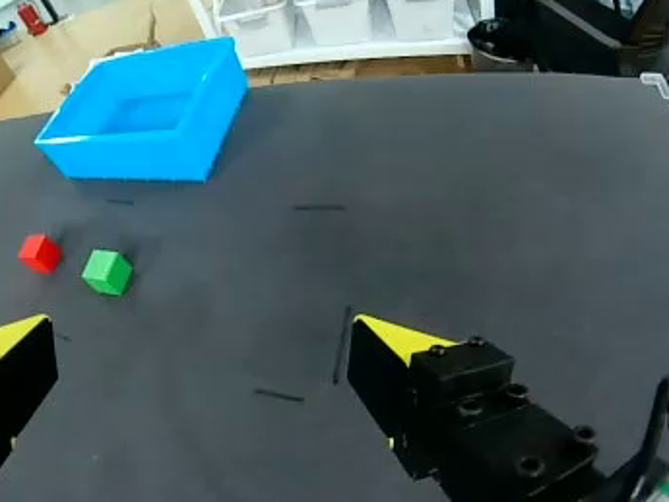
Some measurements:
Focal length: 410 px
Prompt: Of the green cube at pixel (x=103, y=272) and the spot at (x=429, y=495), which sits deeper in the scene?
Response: the green cube at pixel (x=103, y=272)

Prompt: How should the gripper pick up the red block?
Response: Close the jaws gently on two opposite sides of the block and lift it straight up.

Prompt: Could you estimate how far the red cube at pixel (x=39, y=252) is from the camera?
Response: approx. 0.341 m

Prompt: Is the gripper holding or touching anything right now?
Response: No, the gripper's jaws are open and nothing is between them.

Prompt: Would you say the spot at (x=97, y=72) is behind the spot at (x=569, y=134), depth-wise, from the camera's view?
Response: yep

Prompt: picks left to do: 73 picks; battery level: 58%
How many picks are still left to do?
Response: 73 picks

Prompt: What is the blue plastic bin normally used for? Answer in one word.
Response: Storage

